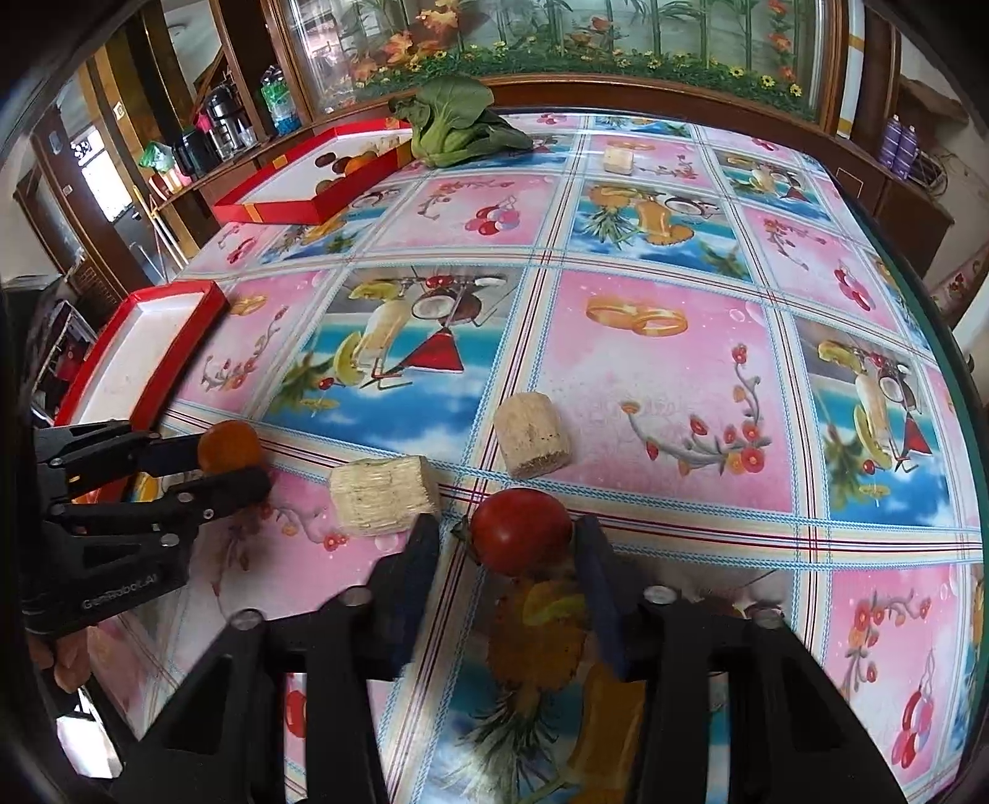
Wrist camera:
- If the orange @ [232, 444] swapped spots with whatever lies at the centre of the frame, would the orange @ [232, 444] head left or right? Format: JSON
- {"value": "right"}
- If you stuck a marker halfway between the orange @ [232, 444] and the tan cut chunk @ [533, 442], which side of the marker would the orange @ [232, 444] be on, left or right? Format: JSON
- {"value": "left"}
